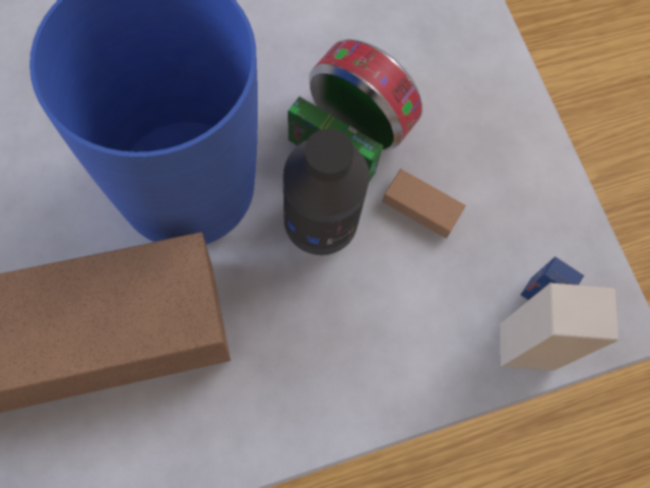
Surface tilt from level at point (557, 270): 0 degrees
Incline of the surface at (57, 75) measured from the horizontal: 88 degrees
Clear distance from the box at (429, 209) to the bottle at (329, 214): 2.1 centimetres
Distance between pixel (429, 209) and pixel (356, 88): 10.7 centimetres
